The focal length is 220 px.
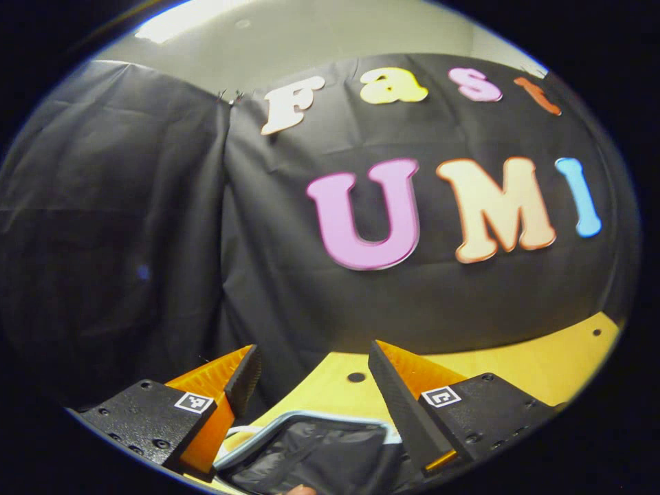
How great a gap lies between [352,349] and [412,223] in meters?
0.456

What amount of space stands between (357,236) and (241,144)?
64.5 cm

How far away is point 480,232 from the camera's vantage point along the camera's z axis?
1.491 feet

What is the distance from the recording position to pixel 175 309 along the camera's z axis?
1.962ft

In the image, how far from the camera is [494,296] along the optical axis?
43.3 cm

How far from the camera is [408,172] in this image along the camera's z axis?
50.9cm

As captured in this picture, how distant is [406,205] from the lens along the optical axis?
0.521 m

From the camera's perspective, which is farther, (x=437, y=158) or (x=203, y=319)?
(x=203, y=319)

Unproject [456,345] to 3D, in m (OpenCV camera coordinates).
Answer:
(0.357, 0.302, 0.481)

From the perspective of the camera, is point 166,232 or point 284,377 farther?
point 284,377

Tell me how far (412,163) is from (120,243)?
0.877 meters

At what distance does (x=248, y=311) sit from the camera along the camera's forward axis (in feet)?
2.552

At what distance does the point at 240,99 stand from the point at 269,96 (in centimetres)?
19.6

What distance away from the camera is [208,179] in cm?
75.4

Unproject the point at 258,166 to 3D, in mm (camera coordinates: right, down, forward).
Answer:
(-249, -331, 710)

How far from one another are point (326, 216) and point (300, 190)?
128 mm

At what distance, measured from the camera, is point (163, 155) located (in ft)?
1.872

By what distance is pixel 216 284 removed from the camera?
783 mm

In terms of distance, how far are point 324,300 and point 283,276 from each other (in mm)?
161

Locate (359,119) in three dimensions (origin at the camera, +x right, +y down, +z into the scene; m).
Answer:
(0.100, -0.439, 0.562)
